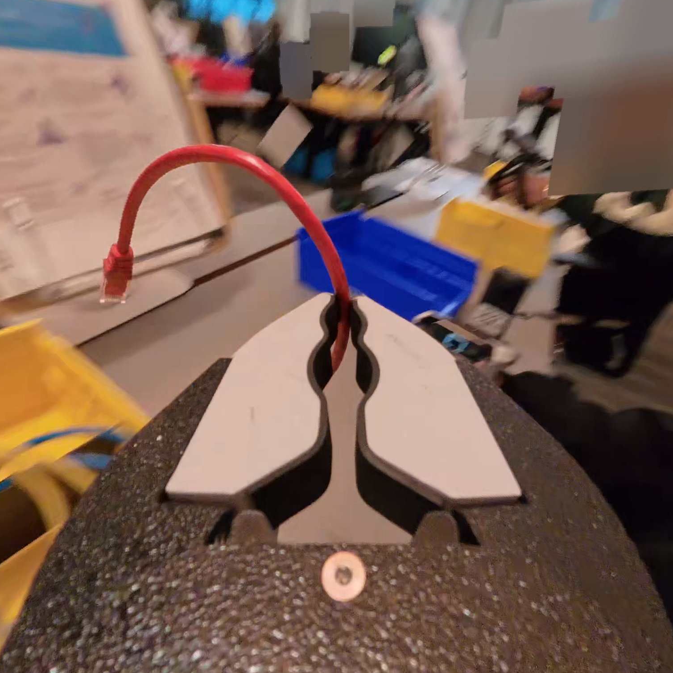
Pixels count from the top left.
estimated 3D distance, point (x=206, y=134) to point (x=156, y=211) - 15.1 cm
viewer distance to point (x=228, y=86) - 204.7 cm
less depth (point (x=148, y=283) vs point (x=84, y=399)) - point (x=84, y=399)
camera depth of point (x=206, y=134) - 52.9 cm
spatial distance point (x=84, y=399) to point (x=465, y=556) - 37.8 cm
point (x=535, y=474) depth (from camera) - 6.6 cm
